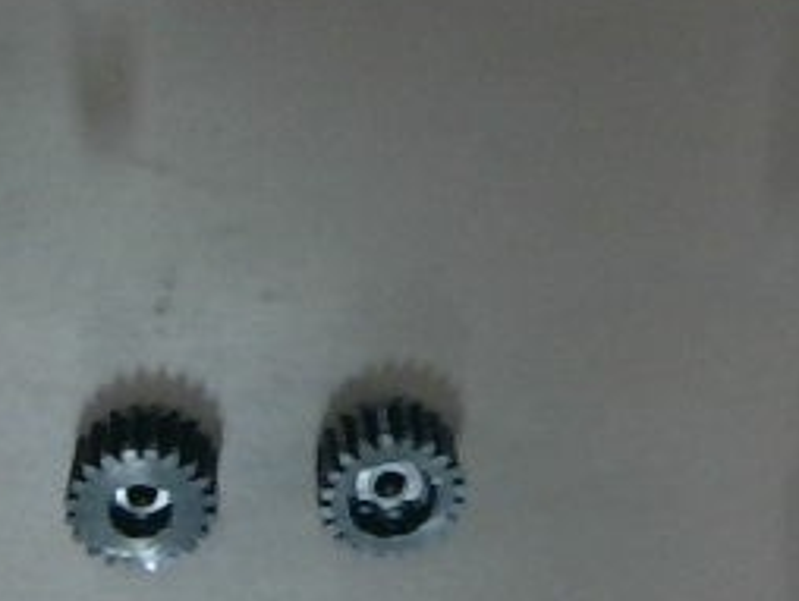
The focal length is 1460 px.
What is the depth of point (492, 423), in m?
0.220
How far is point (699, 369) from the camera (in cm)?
22.0
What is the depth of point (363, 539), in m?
0.212
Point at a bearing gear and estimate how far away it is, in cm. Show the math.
Position in the image: (139, 492)
Endpoints: (141, 407), (141, 567)
Span in pixels = 567 - 407 = 160 px
Physical span ≈ 2.3 cm
Distance = focal length · physical span / span in pixels = 1460 · 2.3 / 160 = 21.0 cm
